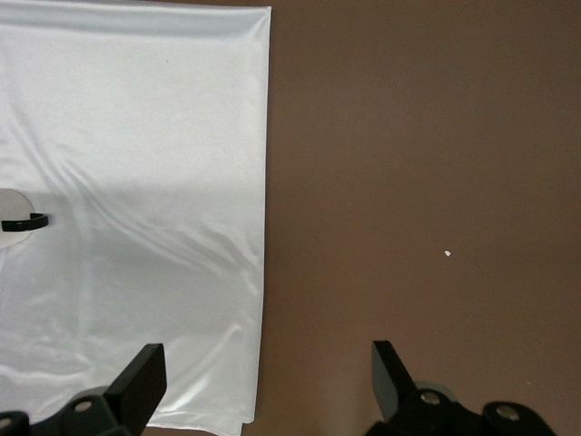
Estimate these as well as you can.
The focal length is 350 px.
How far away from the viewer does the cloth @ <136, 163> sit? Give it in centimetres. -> 53.6 cm
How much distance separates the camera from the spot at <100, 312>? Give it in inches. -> 22.9 in
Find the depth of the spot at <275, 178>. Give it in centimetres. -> 54.3 cm
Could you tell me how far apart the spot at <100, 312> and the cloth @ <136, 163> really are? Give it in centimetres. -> 25.9 cm
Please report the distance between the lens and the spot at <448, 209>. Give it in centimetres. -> 55.5 cm
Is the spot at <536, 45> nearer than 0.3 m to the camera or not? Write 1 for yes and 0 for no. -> 0
